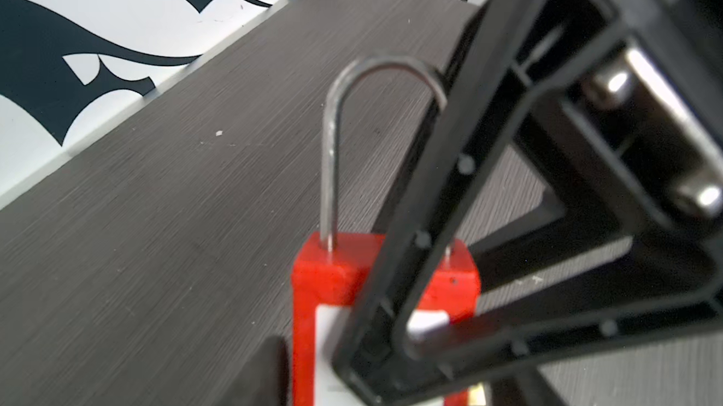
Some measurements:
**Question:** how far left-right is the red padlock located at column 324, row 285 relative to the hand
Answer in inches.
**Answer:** Left: 0.5 in.

